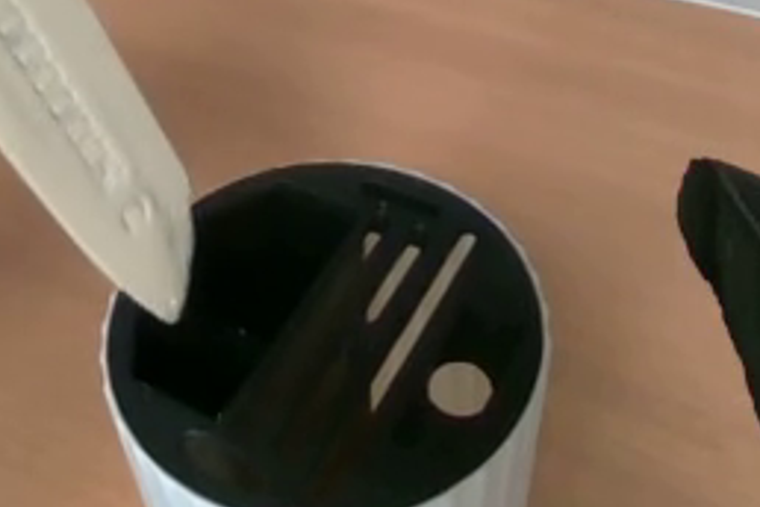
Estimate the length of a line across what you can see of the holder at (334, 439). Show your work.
Actual size ~ 12.3 cm
Endpoints: (125, 439), (534, 439)
Size in the image = 534 - 125 = 409 px
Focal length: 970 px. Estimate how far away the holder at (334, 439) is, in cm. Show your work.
Depth = focal length * actual size / size in the image = 970 * 12.3 / 409 = 29.2 cm
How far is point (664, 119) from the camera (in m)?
0.67
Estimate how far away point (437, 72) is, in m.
0.74
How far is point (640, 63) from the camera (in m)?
0.72
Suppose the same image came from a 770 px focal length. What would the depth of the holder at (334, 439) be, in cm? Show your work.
Depth = focal length * actual size / size in the image = 770 * 12.3 / 409 = 23.2 cm
